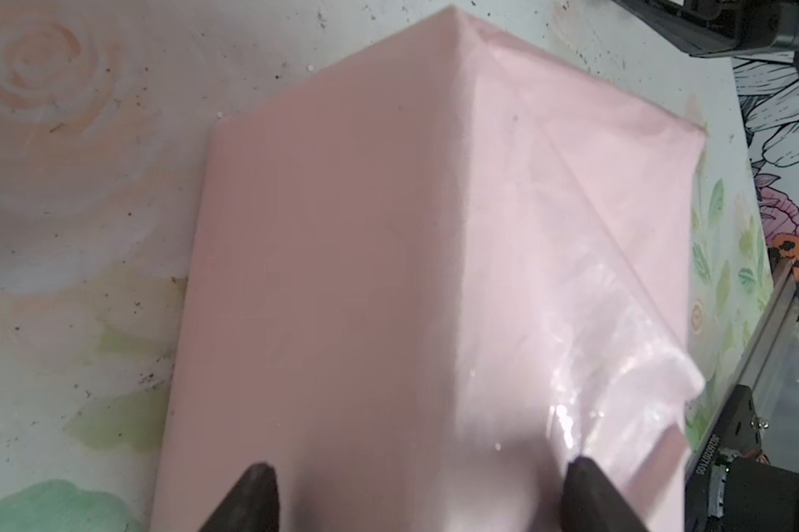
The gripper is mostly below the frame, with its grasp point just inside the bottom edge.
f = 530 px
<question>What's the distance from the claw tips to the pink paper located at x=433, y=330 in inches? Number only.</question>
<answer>1.3</answer>
